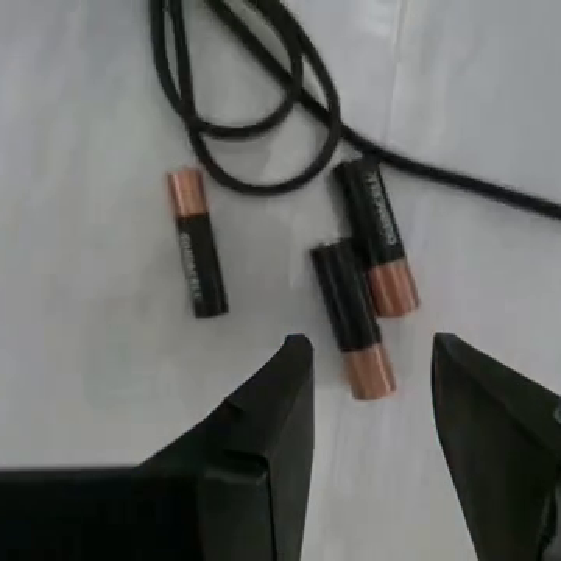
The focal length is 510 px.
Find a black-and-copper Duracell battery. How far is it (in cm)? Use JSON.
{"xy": [335, 264], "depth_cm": 15.0}
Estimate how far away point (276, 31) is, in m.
0.150
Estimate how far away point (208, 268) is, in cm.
14.6
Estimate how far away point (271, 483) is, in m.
0.060
